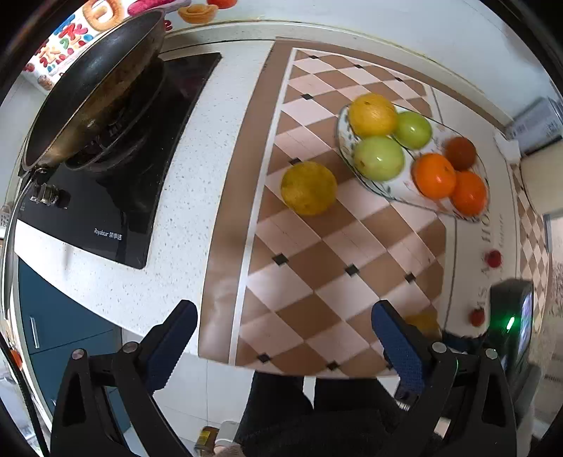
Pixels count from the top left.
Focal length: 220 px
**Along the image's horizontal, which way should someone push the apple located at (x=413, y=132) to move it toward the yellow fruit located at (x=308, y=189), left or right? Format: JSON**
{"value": "left"}

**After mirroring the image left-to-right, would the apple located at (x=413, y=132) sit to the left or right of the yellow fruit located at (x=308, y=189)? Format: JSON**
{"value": "left"}

